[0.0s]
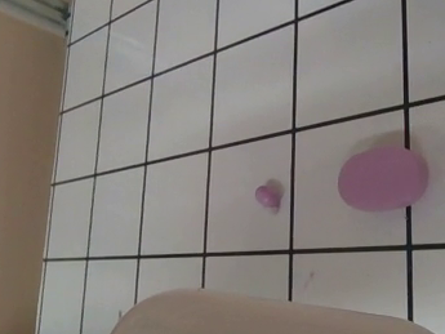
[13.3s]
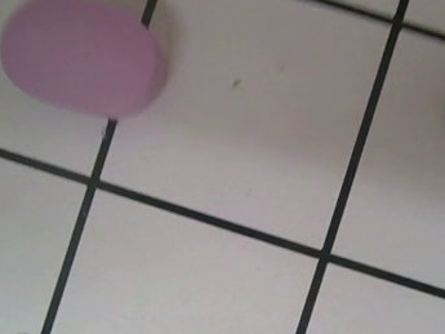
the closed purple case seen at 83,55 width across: 1.6 inches.
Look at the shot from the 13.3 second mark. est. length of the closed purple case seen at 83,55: 2.4 inches.
